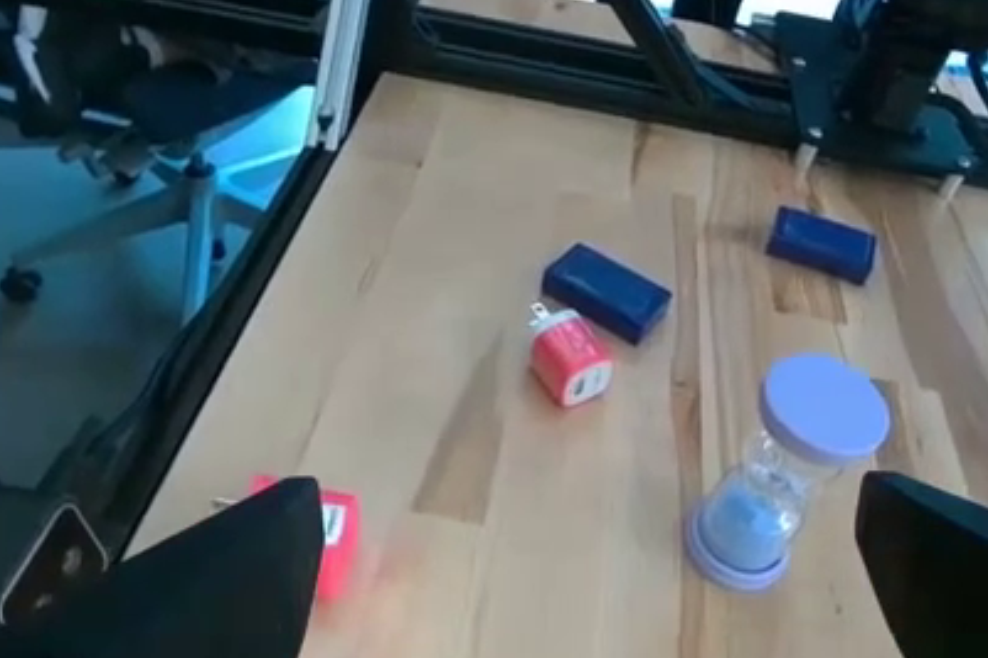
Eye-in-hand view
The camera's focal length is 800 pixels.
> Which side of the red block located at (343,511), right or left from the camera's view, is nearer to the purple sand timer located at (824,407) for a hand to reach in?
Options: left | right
right
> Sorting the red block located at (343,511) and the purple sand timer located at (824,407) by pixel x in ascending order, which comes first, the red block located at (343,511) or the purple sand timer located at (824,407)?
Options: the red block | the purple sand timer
the red block
